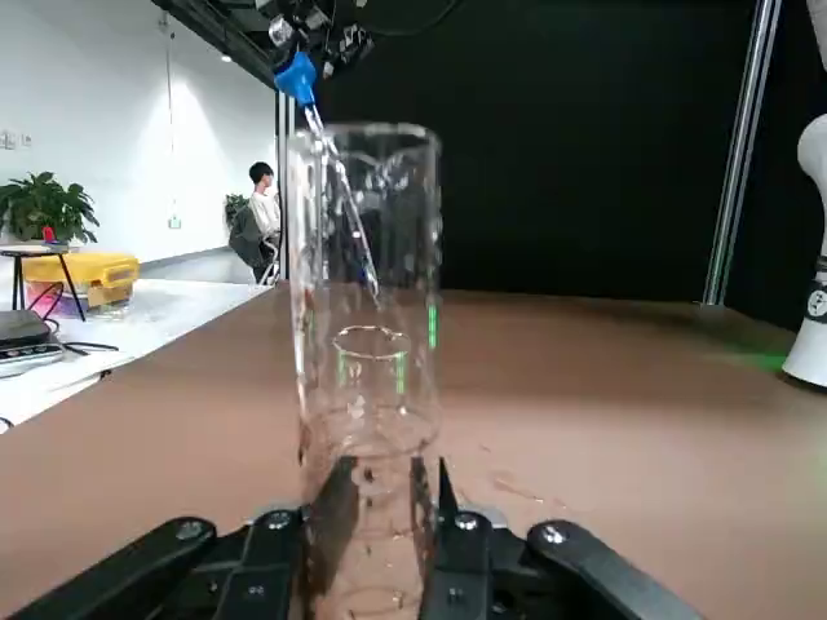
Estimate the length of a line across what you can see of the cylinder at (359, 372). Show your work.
Physical size: about 3.2 cm
Edges: (297, 372), (434, 372)
Size in pixels = 434 - 297 = 137 px
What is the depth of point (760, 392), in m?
0.673
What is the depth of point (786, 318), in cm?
108.6
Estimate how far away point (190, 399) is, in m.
0.563
